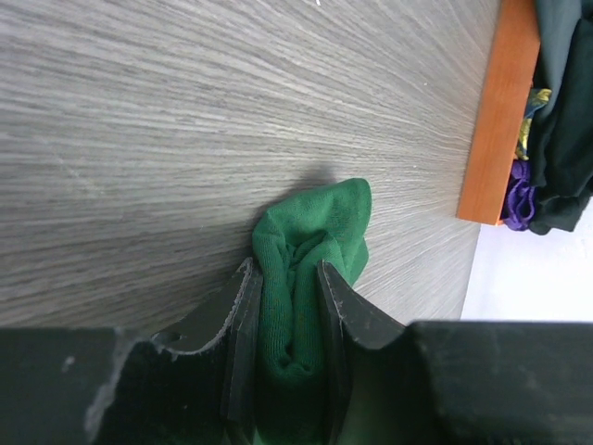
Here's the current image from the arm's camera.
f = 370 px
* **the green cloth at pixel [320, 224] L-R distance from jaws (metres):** 0.014 right
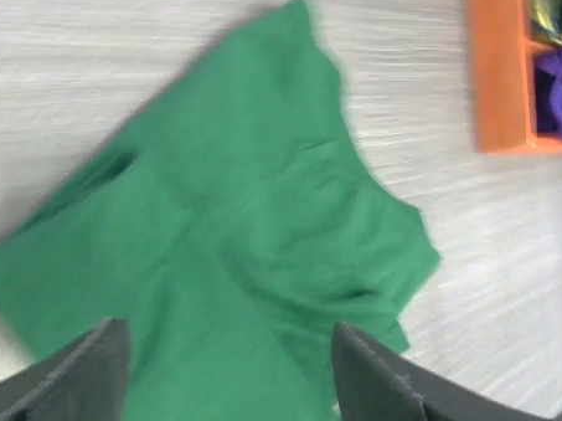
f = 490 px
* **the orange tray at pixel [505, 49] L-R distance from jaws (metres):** 0.239 right
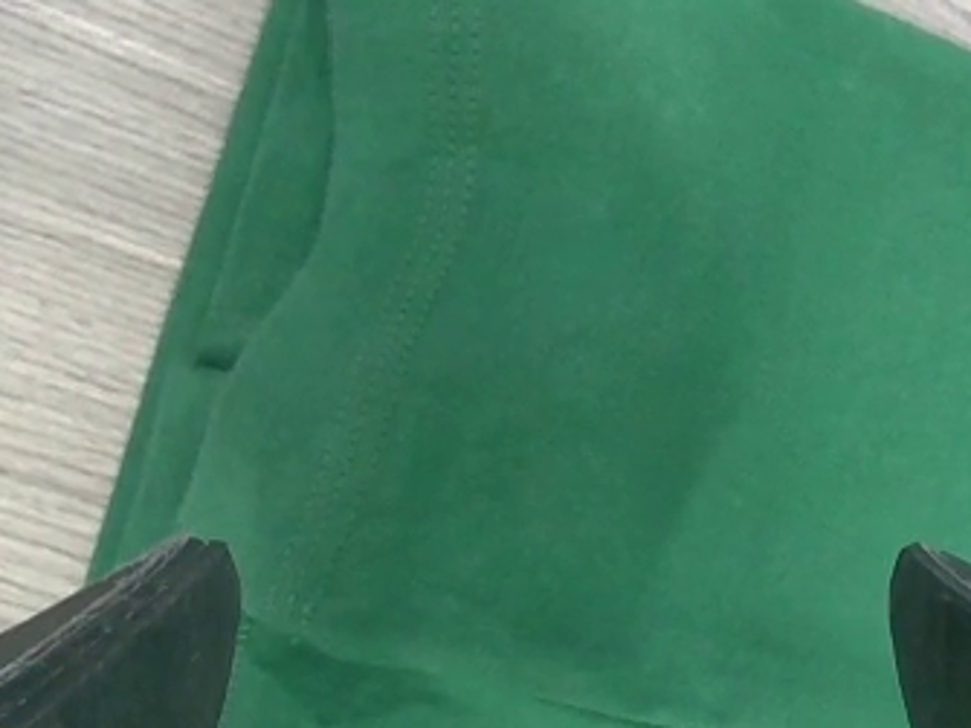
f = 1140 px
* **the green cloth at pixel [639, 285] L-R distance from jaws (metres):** 0.013 right
